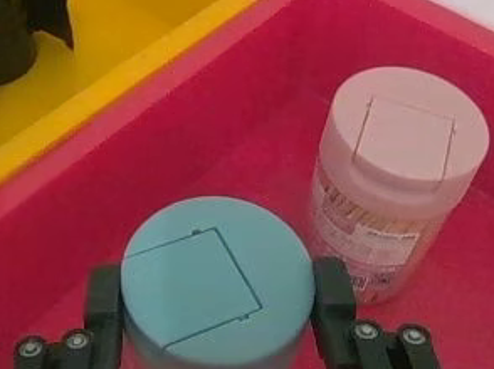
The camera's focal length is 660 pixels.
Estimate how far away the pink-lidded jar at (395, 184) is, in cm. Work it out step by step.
True size ≈ 4.8 cm
Opposite edges: (322, 135), (448, 219)
Size in the image = √((448 - 322)² + (219 - 135)²) = 151 px
Distance from the camera = focal length · true size / size in the image = 660 · 4.8 / 151 = 21.0 cm
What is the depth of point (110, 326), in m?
0.151
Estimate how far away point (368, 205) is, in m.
0.206
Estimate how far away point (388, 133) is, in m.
0.202
